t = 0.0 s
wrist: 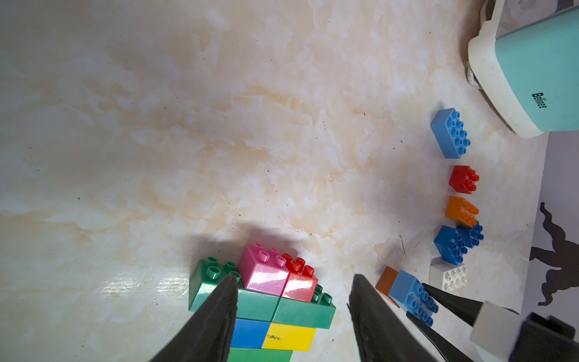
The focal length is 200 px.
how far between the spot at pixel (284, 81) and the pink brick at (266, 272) Approx. 15.2 cm
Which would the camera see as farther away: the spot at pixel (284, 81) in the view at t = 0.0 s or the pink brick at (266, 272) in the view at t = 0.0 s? The spot at pixel (284, 81) in the view at t = 0.0 s
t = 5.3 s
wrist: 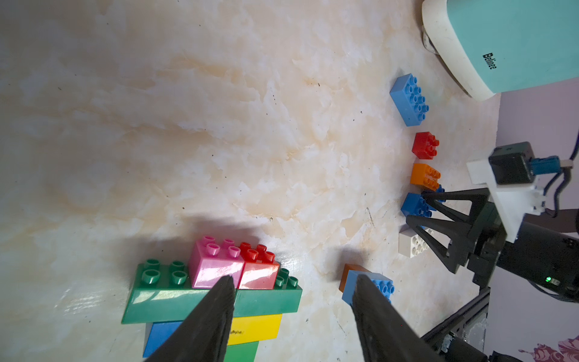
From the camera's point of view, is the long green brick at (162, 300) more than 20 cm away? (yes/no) No
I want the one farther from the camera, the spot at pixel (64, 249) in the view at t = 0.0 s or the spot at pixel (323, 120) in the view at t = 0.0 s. The spot at pixel (323, 120) in the view at t = 0.0 s
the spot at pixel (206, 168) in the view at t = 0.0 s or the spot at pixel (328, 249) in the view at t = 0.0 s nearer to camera The spot at pixel (206, 168) in the view at t = 0.0 s
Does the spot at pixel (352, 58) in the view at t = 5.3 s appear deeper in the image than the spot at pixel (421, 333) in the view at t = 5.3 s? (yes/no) No
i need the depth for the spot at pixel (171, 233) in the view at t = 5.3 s Approx. 15.0 cm
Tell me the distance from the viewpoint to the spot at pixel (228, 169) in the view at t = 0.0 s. Approx. 16.6 cm
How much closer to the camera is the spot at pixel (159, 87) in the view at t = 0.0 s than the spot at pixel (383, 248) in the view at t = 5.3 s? 15.8 cm
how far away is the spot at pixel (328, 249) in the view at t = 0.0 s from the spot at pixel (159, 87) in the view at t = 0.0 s Approx. 20.4 cm
